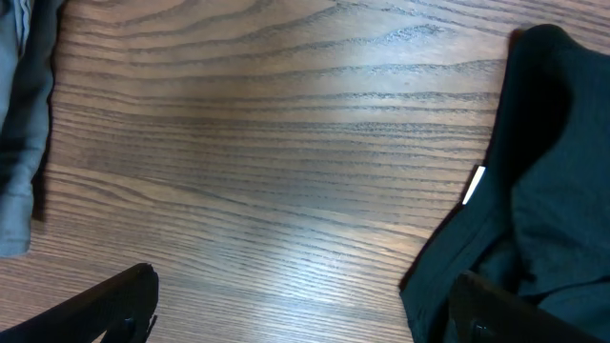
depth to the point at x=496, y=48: 16.8 centimeters
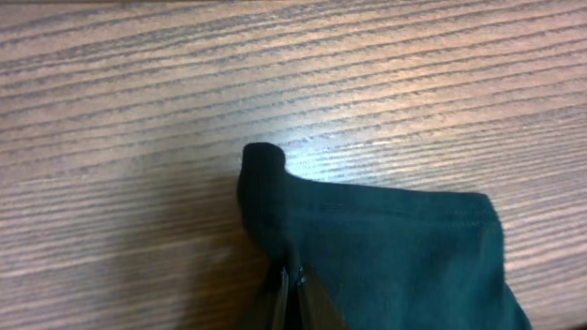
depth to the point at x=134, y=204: 13.6 centimeters
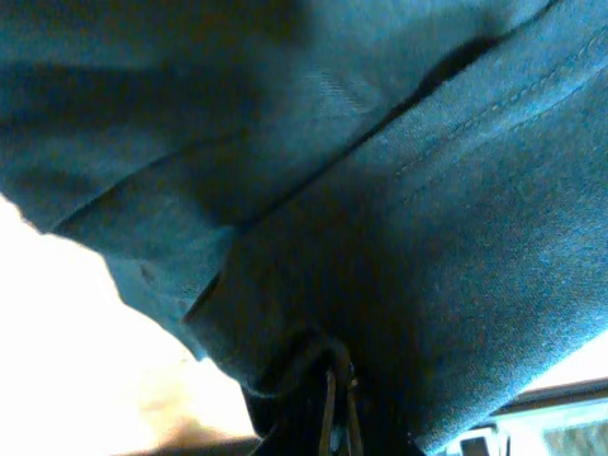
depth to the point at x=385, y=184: 15.1 centimeters
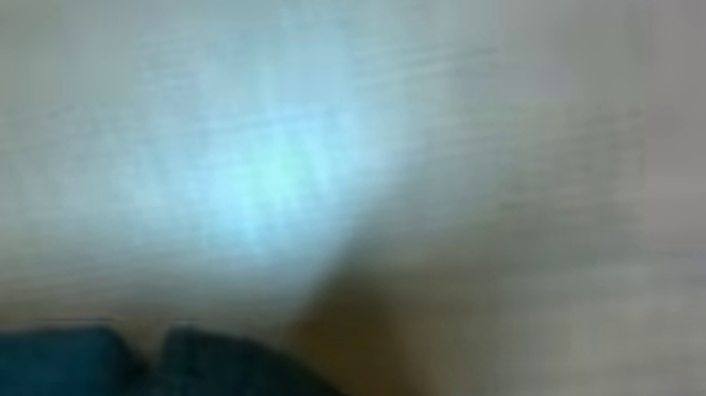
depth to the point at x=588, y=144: 19.9 centimeters
